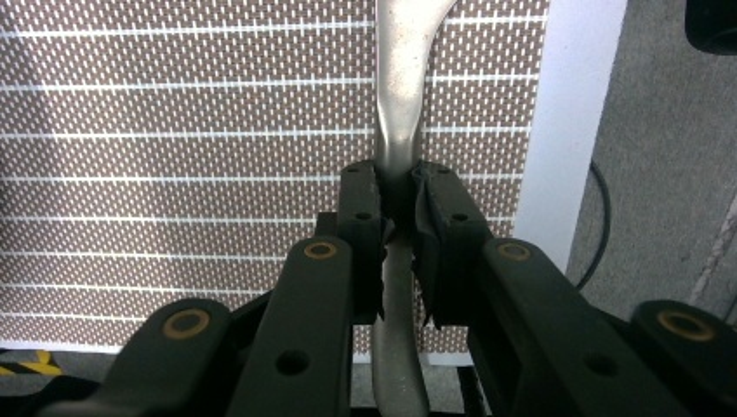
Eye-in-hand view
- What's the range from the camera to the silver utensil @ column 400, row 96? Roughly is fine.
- 9 centimetres
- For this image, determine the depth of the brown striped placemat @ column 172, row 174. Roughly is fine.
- 12 centimetres
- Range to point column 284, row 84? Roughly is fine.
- 10 centimetres
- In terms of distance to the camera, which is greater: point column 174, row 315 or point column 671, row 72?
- point column 671, row 72
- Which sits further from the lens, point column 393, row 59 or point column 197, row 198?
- point column 197, row 198
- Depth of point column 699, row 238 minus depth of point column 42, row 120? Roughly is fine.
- 64 centimetres
